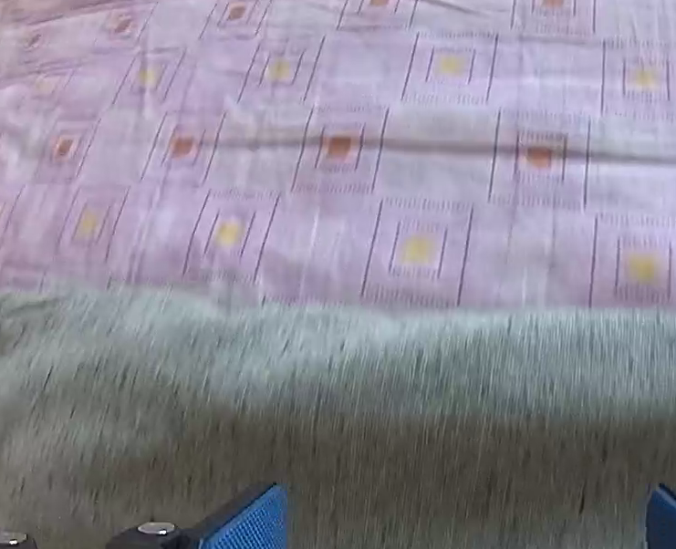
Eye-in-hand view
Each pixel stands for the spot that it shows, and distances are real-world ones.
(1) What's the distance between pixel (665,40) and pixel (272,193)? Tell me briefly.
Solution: 6.9 inches
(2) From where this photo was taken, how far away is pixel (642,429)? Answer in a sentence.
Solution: The camera is 7.3 inches from pixel (642,429).
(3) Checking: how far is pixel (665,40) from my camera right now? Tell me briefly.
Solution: 9.8 inches.
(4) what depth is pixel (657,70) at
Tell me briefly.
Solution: Estimated at 9.7 inches.
